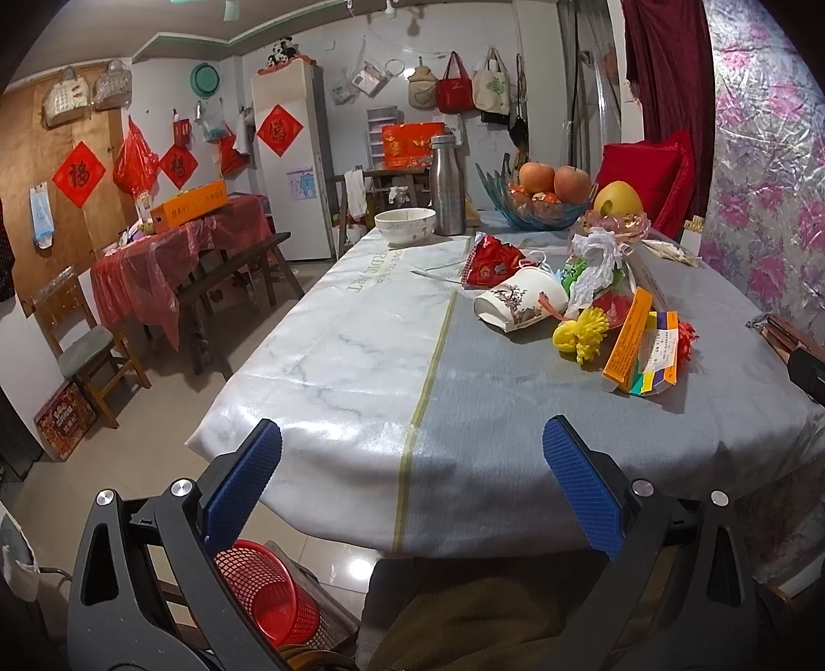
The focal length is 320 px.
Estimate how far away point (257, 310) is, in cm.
174.9
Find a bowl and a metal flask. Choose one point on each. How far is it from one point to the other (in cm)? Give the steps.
Bowl: pixel (411, 224), depth ≈ 46.1 cm
Metal flask: pixel (445, 175), depth ≈ 49.2 cm
Offset across the image ≈ 11.8 cm
Depth offset = 49.2 − 46.1 = 3.1 cm
Straight-line distance = √(offset across the image² + depth offset²) = √(11.8² + 3.1²) = 12.2 cm
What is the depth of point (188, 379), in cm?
124.4
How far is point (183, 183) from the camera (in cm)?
164.8
